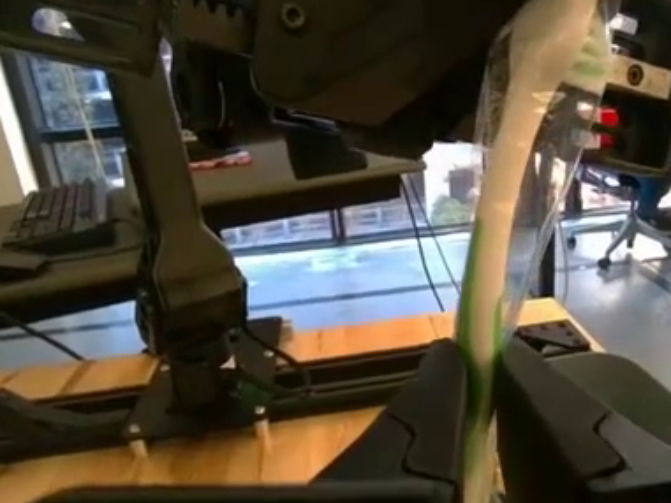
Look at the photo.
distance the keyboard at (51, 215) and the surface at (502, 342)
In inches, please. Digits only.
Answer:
41.1
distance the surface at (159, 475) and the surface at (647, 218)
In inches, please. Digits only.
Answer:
115.9
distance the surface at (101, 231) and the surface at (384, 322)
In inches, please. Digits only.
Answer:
19.1
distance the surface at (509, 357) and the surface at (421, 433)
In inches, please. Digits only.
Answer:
1.2
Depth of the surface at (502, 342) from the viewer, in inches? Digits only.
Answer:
3.8
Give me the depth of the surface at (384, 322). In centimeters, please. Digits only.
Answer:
69.1
